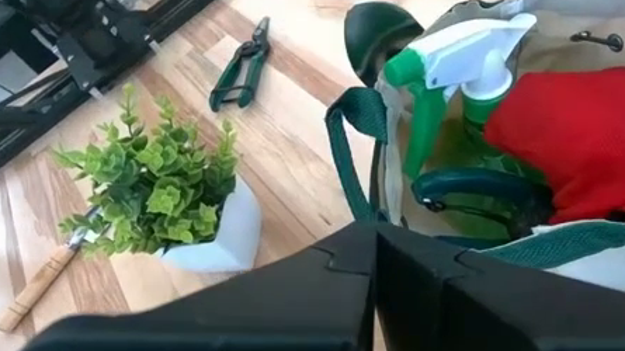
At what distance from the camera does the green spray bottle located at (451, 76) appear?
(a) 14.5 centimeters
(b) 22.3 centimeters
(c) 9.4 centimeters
b
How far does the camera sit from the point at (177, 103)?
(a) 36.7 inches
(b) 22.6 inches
b
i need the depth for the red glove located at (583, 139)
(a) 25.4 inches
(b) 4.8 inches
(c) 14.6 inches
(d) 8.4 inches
d
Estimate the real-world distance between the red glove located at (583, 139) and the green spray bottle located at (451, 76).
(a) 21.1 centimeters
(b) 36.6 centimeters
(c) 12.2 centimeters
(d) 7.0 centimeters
d
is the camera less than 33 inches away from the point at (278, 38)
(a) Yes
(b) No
a
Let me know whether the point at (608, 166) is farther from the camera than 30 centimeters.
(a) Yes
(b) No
b
